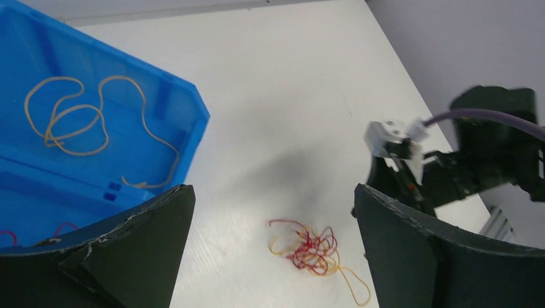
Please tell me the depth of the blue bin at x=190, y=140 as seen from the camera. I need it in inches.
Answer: about 14.4 in
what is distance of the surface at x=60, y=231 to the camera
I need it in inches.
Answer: about 12.5 in
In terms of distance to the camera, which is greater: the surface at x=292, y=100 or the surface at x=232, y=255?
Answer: the surface at x=292, y=100
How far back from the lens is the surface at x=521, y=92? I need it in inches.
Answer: about 10.4 in
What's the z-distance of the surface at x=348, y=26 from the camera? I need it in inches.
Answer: about 27.6 in
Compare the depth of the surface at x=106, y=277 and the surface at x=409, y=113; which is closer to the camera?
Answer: the surface at x=106, y=277
